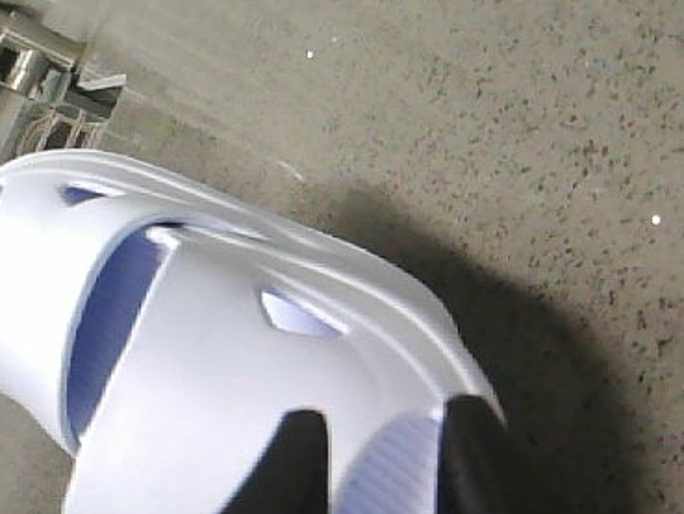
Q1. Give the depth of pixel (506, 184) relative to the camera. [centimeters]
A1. 32.9 centimeters

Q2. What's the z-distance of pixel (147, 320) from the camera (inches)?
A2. 9.9 inches

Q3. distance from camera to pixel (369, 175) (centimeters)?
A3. 41.9 centimeters

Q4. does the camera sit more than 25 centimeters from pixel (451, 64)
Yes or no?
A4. Yes

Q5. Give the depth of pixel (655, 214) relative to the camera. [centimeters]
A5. 26.4 centimeters

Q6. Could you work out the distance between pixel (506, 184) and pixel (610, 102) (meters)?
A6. 0.049 meters

